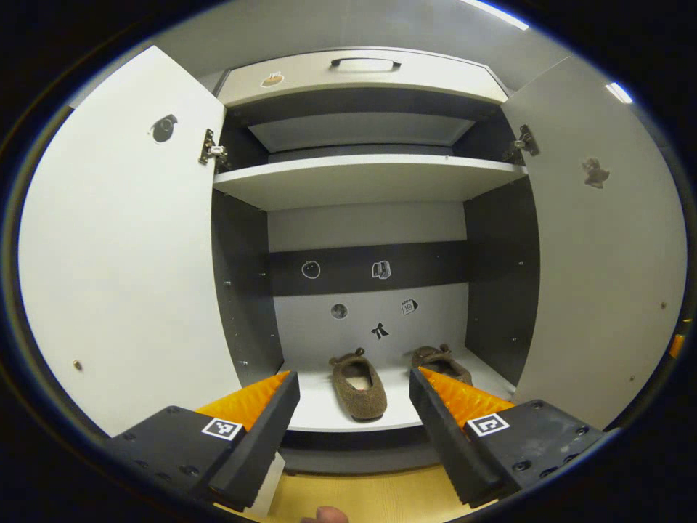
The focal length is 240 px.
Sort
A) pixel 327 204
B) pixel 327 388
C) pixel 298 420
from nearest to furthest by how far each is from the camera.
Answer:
1. pixel 298 420
2. pixel 327 388
3. pixel 327 204

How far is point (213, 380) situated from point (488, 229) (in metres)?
0.561

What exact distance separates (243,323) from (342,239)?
29.9cm

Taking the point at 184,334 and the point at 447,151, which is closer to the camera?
the point at 184,334

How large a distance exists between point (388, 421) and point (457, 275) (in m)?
0.413

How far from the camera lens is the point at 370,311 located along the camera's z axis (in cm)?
53.9

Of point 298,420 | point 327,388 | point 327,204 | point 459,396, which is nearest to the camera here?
point 459,396

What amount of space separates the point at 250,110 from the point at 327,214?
1.032 feet

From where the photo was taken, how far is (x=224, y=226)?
0.326 m

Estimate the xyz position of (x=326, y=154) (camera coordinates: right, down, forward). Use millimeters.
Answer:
(-55, -300, 517)

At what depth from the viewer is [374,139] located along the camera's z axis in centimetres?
48.2

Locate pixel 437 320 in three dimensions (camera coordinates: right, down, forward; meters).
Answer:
(0.226, 0.171, 0.542)

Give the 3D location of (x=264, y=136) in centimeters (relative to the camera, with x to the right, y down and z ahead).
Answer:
(-18.6, -31.2, 42.1)

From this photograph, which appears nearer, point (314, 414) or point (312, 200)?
point (314, 414)

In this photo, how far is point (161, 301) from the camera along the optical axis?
166 mm

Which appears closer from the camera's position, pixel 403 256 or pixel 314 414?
pixel 314 414

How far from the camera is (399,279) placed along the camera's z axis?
537 mm

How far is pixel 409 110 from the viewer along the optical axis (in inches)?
13.11

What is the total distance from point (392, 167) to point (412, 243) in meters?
0.271

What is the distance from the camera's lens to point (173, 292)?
0.188m

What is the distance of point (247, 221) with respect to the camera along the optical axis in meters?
0.415

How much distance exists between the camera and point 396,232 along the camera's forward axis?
0.532 metres

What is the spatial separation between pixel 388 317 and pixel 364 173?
14.87 inches
